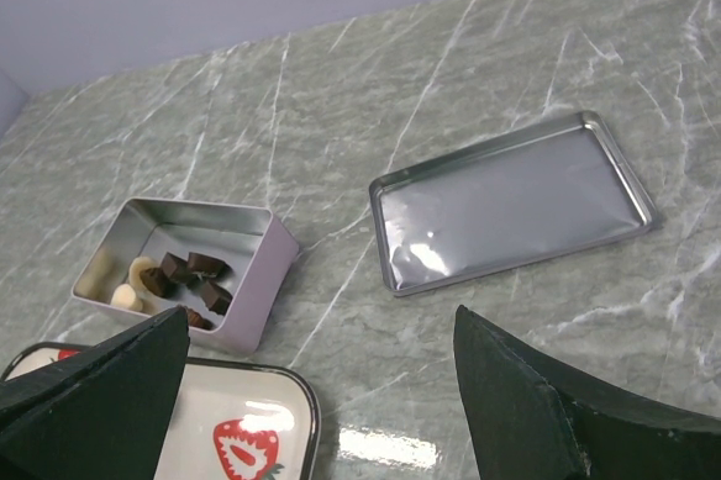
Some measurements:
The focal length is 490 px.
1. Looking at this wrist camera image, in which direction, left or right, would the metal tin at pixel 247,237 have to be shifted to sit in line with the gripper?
right
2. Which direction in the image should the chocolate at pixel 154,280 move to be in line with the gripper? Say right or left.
right
